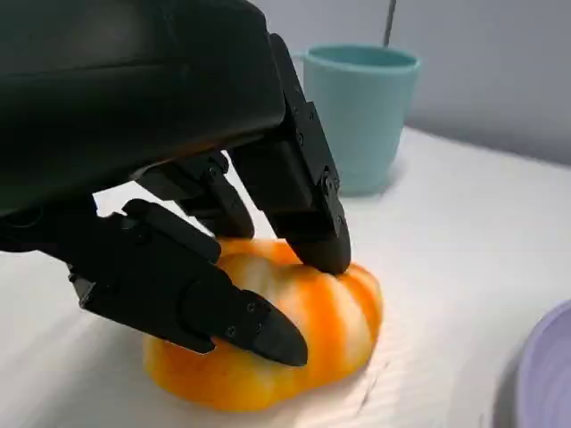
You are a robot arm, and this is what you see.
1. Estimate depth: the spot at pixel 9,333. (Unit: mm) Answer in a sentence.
Measured from the camera, the spot at pixel 9,333 is 174 mm away.
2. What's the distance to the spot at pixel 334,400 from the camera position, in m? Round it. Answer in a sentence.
The distance from the camera to the spot at pixel 334,400 is 0.15 m.
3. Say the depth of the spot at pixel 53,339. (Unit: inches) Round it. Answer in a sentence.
The camera is separated from the spot at pixel 53,339 by 7 in.
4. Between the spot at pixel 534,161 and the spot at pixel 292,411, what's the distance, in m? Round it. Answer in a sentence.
The 3D distance between the spot at pixel 534,161 and the spot at pixel 292,411 comes to 0.34 m.
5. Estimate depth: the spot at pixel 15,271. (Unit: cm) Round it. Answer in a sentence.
From the lens, the spot at pixel 15,271 is about 21 cm away.
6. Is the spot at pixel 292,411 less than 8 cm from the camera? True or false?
False.
